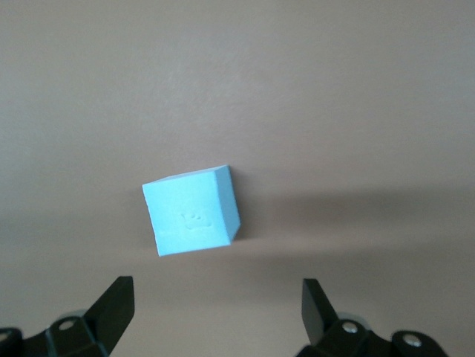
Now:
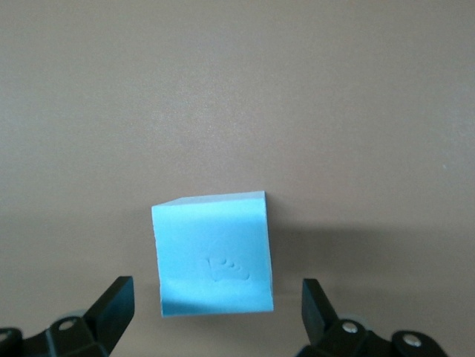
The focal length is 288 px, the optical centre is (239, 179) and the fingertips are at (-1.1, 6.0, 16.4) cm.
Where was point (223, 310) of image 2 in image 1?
[197, 247]
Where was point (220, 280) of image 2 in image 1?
[192, 228]
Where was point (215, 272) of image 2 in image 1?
[188, 223]
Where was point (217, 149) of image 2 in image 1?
[190, 138]
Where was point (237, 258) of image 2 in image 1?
[201, 212]
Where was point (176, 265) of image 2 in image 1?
[163, 221]
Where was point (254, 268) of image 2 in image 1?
[214, 218]
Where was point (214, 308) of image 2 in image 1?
[192, 246]
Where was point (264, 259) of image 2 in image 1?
[221, 213]
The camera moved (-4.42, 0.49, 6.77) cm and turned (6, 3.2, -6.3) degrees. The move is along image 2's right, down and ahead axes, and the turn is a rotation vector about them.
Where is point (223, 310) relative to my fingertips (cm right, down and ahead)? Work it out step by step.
Match in image 1: (197, 247)
Lens distortion: small
With the camera's turn undone = (197, 247) rotated by (-6, -3.2, 6.3) degrees = (170, 274)
Shift in x = 170 - 223 = -53 px
Pixels from centre = 170 - 239 = -69 px
Depth = (focal length * move right - pixels from centre * move ahead) / shift = (288 * (-4.42) - (-69) * 6.77) / (-53) = (-1272.96 - (-467.13)) / (-53) = -805.83 / (-53) = 15.2 cm
Right of the camera = (x - centre x) * depth / focal length = (223 - 239) * 15.2 / 288 = -0.8 cm
Down from the camera = (y - centre y) * depth / focal length = (310 - 179) * 15.2 / 288 = 6.9 cm
From the fingertips = (right, down, depth) - fingertips = (-0.8, 6.9, 15.2) - (-1.1, 6.0, 16.4) = (0.3, 0.9, -1.2) cm
Between the fingers? yes
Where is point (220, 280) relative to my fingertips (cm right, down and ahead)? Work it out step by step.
Match in image 1: (192, 228)
Lens distortion: small
With the camera's turn undone = (192, 228) rotated by (-6, -3.2, 6.3) degrees = (167, 254)
Shift in x = 167 - 220 = -53 px
Pixels from centre = 167 - 239 = -72 px
Depth = (focal length * move right - pixels from centre * move ahead) / shift = (288 * (-4.42) - (-72) * 6.77) / (-53) = (-1272.96 - (-487.44)) / (-53) = -785.52 / (-53) = 14.8 cm
Right of the camera = (x - centre x) * depth / focal length = (220 - 239) * 14.8 / 288 = -1.0 cm
Down from the camera = (y - centre y) * depth / focal length = (280 - 179) * 14.8 / 288 = 5.2 cm
From the fingertips = (right, down, depth) - fingertips = (-1.0, 5.2, 14.8) - (-1.1, 6.0, 16.4) = (0.1, -0.8, -1.6) cm
Between the fingers? yes
